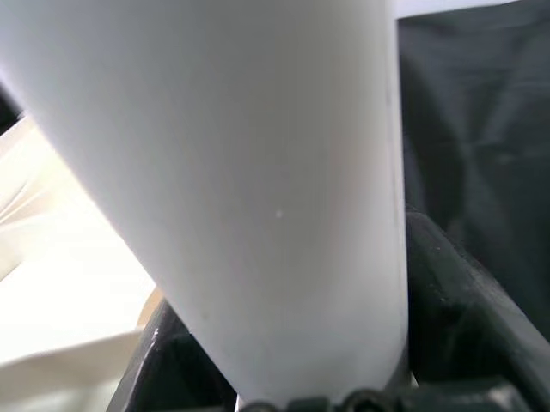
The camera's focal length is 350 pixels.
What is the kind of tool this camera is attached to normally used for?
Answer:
It is normally used for grasping and moving things.
Say how far the spot at pixel (x=203, y=78) is from the spot at pixel (x=149, y=135). (in millimetres)
Answer:
Around 12 millimeters.
What's the 3D distance the spot at pixel (x=106, y=108) to the spot at (x=258, y=190) in millimetres?
Answer:
I'd say 26 millimeters.
what's the real distance the spot at pixel (x=98, y=26) to the spot at pixel (x=274, y=97)
(in millimetres)
Answer:
Best guess: 25 millimeters.
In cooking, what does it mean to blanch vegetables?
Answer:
It means boiling them briefly and then cooling them quickly in cold water.
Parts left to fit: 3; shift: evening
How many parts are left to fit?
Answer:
There are 3 parts left to fit.
What distance separates the spot at pixel (x=149, y=135) from the camera in millimetres?
Answer:
The depth is 54 millimeters.
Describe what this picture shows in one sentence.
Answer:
A smooth, pale grey tapered object fills the middle of a close-up view, with black gripper parts near the bottom, a bright cream surface on the left and dark material on the right.
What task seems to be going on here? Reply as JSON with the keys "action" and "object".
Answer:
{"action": "gripping or handling", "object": "smooth pale grey tapered object"}
